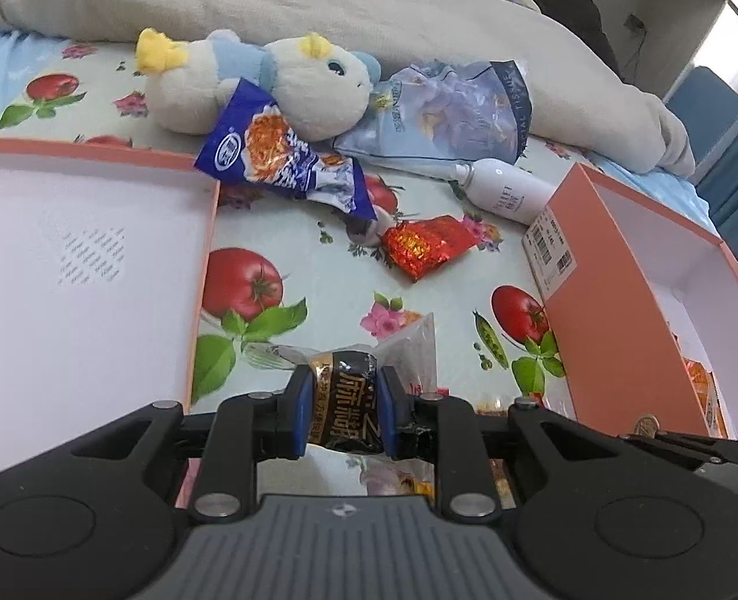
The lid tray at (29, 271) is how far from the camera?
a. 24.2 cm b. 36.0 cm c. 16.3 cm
a. 24.2 cm
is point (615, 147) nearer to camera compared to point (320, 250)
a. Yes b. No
b. No
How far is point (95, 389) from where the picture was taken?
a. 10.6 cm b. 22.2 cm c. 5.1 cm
b. 22.2 cm
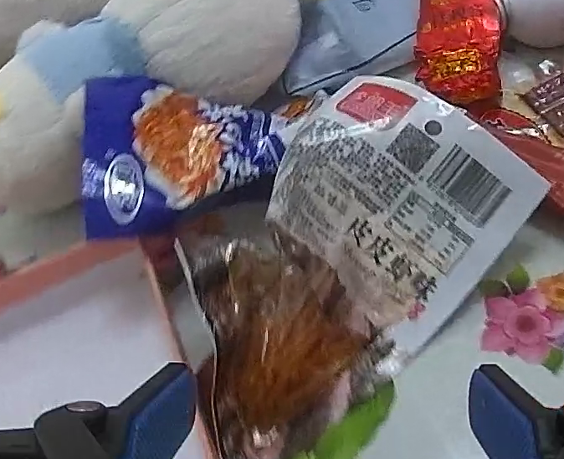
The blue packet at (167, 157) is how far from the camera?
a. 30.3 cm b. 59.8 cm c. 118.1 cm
a. 30.3 cm
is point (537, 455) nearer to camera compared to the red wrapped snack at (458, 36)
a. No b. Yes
b. Yes
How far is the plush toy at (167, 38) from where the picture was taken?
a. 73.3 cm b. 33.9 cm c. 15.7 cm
b. 33.9 cm
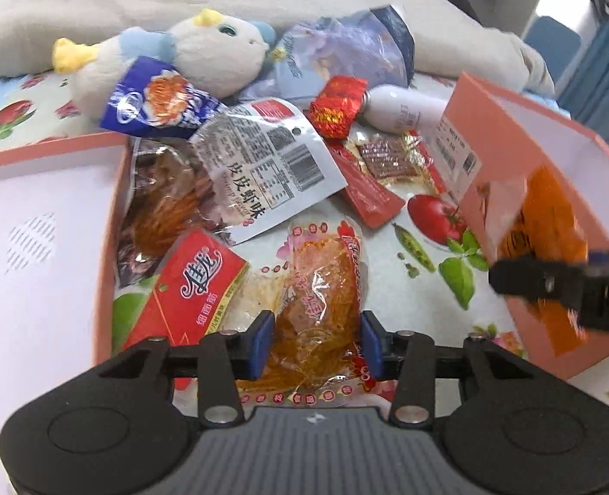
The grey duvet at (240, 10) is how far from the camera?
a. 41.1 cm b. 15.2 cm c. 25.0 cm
a. 41.1 cm
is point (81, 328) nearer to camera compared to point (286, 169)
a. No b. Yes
b. Yes
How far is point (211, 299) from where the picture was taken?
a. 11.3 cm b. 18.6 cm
b. 18.6 cm
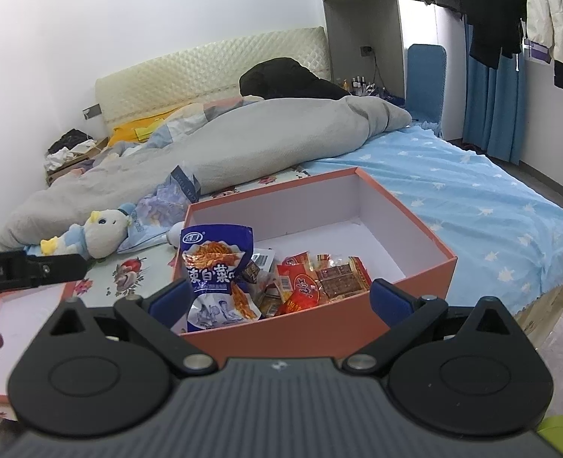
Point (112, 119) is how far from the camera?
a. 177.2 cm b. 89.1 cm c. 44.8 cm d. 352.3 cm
a. 177.2 cm
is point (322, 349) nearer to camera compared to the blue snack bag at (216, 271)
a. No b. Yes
b. Yes
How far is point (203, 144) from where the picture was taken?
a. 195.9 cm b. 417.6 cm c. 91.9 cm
c. 91.9 cm
